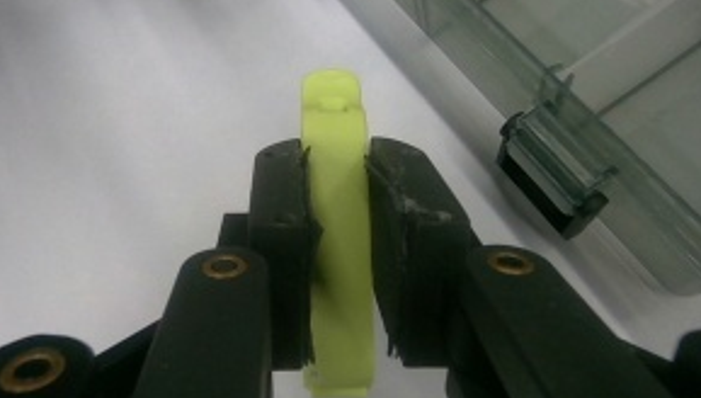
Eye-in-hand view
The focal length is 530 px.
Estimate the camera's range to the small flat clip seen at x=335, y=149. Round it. 0.09 metres
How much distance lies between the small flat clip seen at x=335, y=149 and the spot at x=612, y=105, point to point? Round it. 0.09 metres
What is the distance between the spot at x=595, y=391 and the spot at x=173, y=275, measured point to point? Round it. 0.13 metres
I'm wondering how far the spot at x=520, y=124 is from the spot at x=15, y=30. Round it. 0.21 metres
